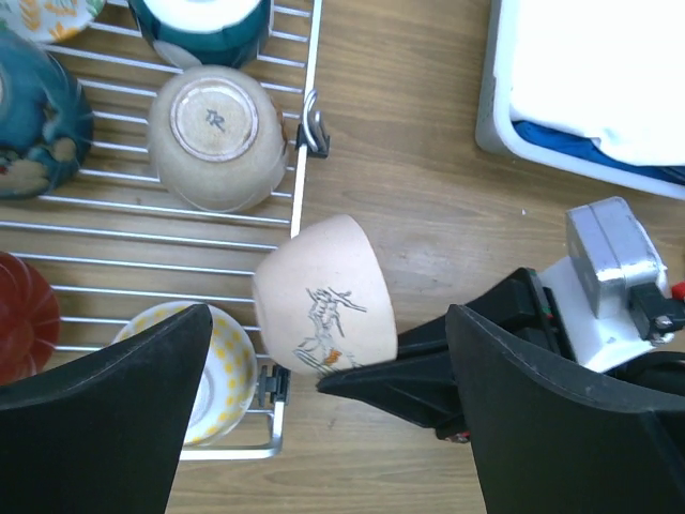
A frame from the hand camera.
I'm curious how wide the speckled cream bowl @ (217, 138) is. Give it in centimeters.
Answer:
My estimate is 10.2 centimeters.
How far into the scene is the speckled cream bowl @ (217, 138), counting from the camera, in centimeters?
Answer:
Its depth is about 29.6 centimeters.
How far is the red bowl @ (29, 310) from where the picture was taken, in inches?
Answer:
Looks like 11.9 inches.
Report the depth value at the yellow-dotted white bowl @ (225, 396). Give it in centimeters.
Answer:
Close to 31.1 centimeters.
